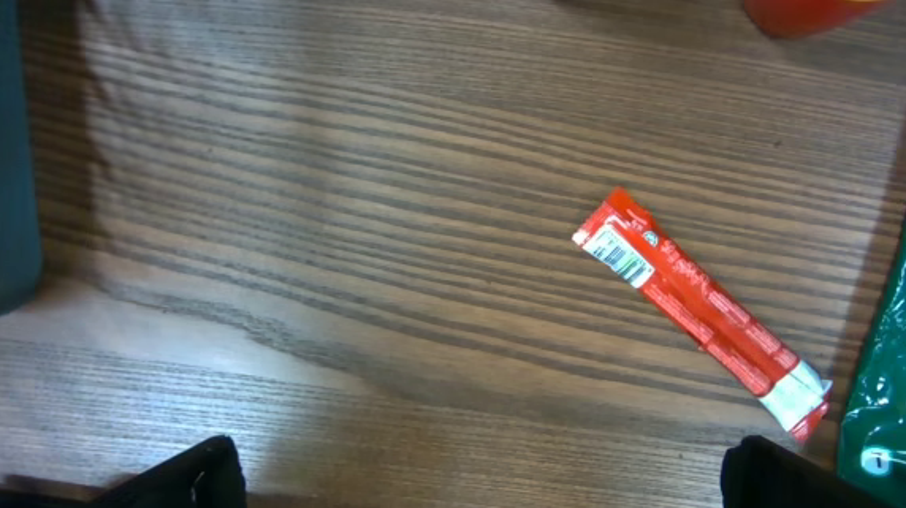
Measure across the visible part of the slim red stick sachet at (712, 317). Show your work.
True span ≈ 14.9 cm
Endpoints: (594, 212), (822, 415)
Span in the image = sqrt((822 - 594)^2 + (415 - 212)^2) = 305 px
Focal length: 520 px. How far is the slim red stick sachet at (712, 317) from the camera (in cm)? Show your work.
Depth = focal length * true span / span in the image = 520 * 14.9 / 305 = 25.4 cm
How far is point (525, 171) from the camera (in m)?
0.245
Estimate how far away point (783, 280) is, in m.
0.250
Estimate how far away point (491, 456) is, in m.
0.263
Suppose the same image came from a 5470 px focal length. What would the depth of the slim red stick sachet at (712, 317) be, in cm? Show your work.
Depth = focal length * true span / span in the image = 5470 * 14.9 / 305 = 267.2 cm
